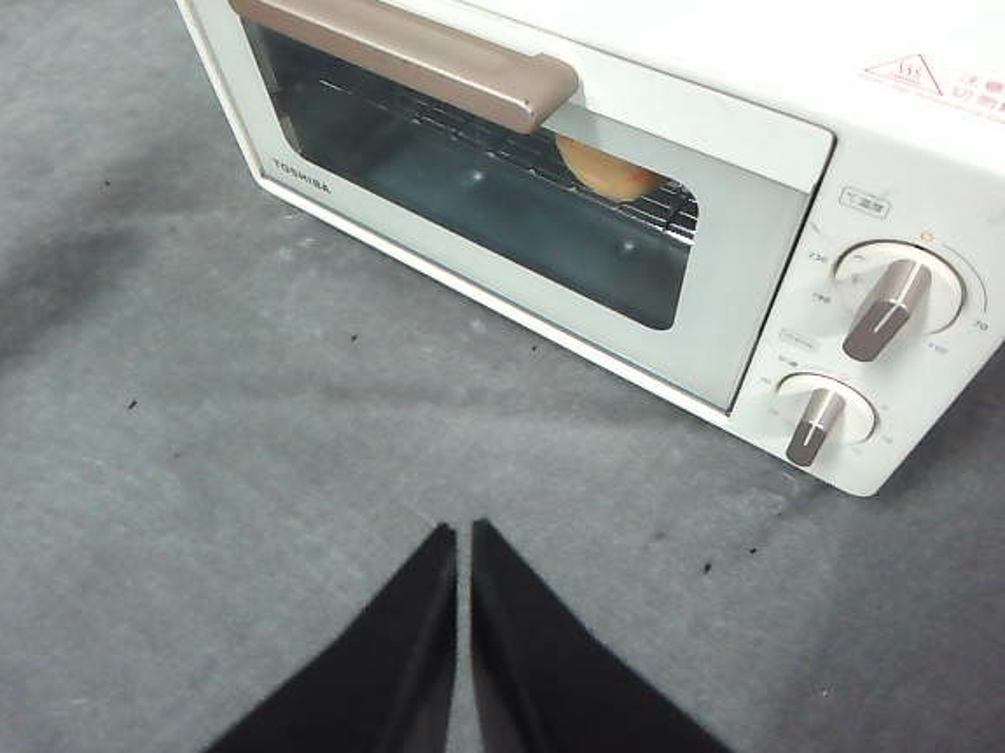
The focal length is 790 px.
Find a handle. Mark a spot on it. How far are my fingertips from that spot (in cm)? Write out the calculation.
Where the fingertips would meet: pixel (465, 548), depth ≈ 12.3 cm
Handle: pixel (402, 42), depth ≈ 26.9 cm
Forward = object depth − fingertip depth = 26.9 − 12.3 = 14.6 cm
Right of the fingertips ≈ -2.0 cm
Down from the fingertips ≈ -13.8 cm
Distance = √(forward² + right² + down²) = √(14.6² + (-2.0)² + (-13.8)²) = 20.2 cm
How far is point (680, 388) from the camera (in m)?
0.363
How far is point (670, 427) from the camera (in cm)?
39.2
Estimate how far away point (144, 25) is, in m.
0.621
